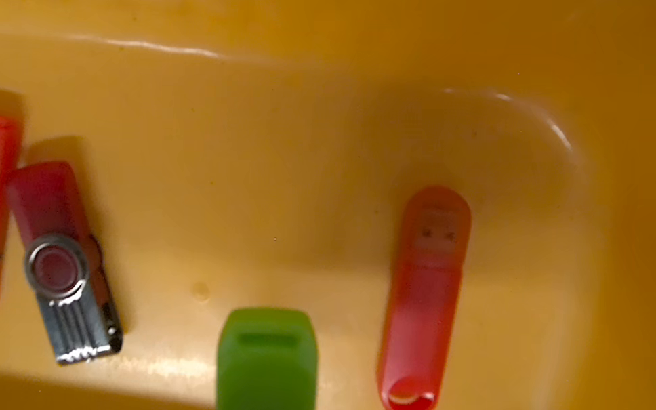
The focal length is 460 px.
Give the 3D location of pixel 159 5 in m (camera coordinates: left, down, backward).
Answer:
(0.041, -0.045, -0.105)

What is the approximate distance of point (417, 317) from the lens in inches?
5.27

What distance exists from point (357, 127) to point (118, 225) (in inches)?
2.90

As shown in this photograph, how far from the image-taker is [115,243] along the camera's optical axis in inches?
4.98

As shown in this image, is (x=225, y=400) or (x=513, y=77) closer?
(x=225, y=400)

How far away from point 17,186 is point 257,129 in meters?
0.07

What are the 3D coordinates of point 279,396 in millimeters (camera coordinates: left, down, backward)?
(9, 31, -81)

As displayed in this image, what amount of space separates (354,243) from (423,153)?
0.03 metres

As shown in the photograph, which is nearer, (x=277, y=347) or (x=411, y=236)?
(x=277, y=347)

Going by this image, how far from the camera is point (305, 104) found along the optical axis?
4.97 inches

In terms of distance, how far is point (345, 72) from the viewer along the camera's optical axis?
12.6 cm

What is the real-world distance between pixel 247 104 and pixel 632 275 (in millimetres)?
110

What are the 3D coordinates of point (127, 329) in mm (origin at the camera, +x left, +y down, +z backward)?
(62, 36, -132)

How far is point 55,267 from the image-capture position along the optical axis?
116 mm

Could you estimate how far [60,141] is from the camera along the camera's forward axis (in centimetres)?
11.9

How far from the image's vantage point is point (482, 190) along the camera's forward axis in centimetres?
13.9

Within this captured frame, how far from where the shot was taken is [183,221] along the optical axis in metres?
0.13

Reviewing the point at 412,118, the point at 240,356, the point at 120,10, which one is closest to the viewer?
the point at 240,356

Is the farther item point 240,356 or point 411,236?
point 411,236

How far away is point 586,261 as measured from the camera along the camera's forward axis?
146 millimetres

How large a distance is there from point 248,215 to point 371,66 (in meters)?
0.05

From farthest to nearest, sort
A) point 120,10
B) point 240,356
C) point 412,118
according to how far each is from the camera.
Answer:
point 412,118 → point 120,10 → point 240,356
